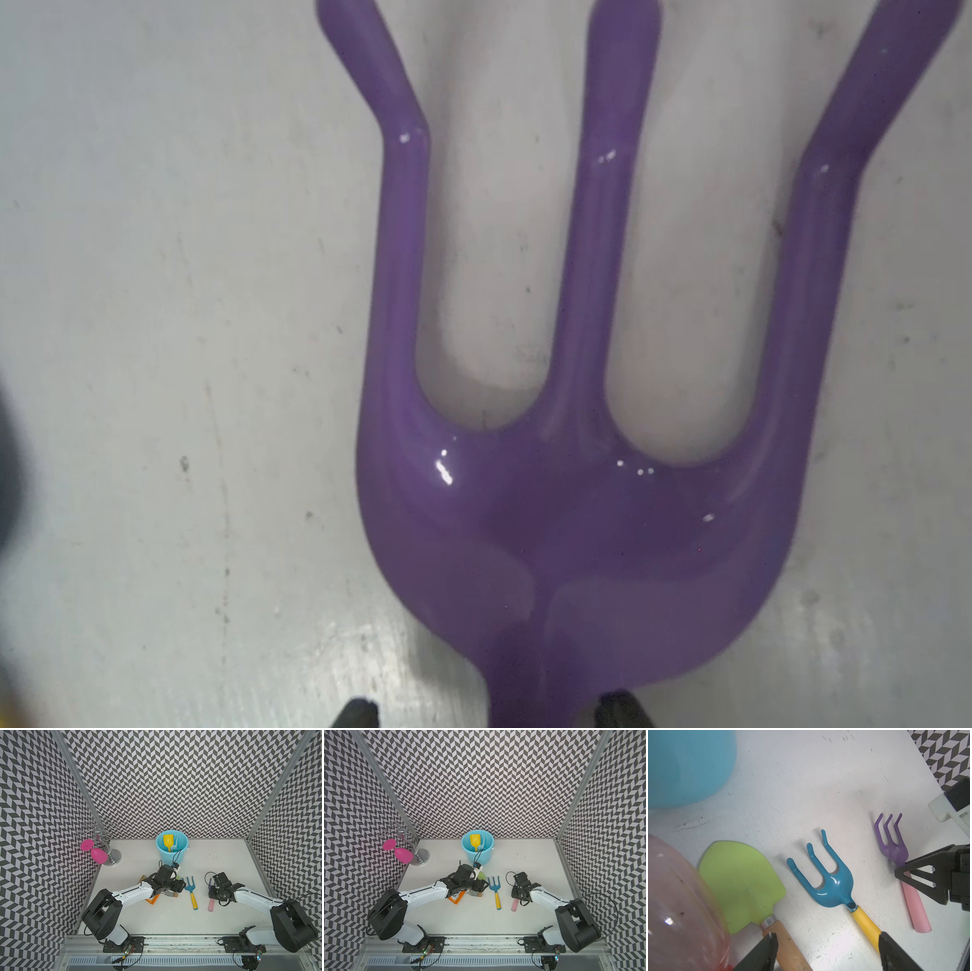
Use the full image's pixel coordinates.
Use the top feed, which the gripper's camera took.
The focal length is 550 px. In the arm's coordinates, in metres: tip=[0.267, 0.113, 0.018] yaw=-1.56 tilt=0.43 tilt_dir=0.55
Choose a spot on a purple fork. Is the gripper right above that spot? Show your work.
Purple fork: pixel (572, 532)
Spot straight below the gripper: (455, 689)
Gap right in the image ≈ 0.020 m
Gap up in the image ≈ 0.033 m
Image right, in the arm's axes = (cos(yaw), sin(yaw)) = (cos(-1.56), sin(-1.56)) = (0.011, -1.000)
Image up, in the arm's axes = (-sin(yaw), cos(yaw)) = (1.000, 0.011)
Move = gap right · image right + gap up · image up = 0.020 · (0.011, -1.000) + 0.033 · (1.000, 0.011) = (0.033, -0.020) m
Goal = tip + move = (0.267, 0.113) + (0.033, -0.020) = (0.300, 0.093) m
Distance to move = √(0.033² + (-0.020)²) = 0.039 m
Lined up (within 0.02 m)? 0.039 ≥ 0.02, so no
